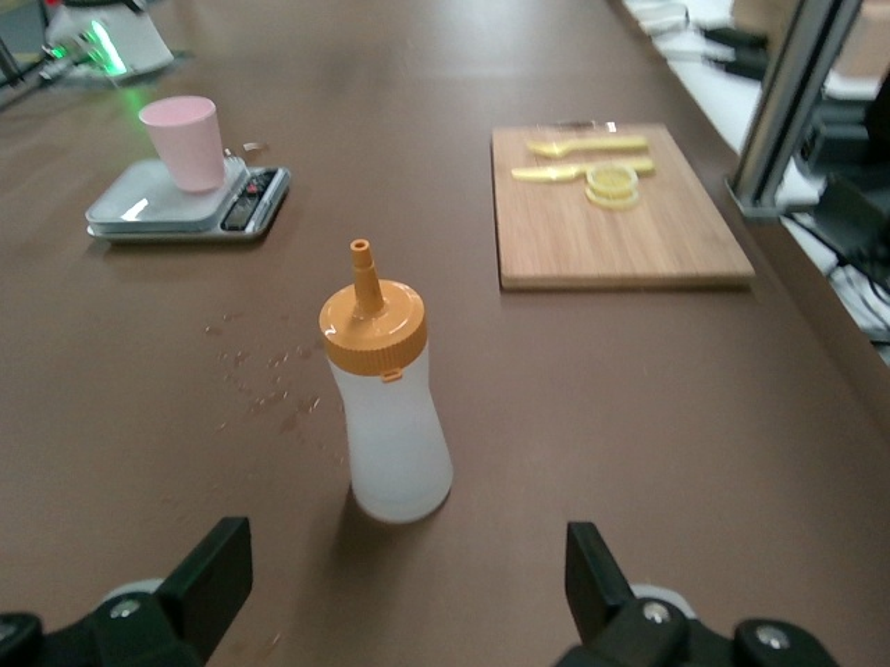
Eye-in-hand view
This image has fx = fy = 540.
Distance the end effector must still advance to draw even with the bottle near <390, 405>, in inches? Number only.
4.9

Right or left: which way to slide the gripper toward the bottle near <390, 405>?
left

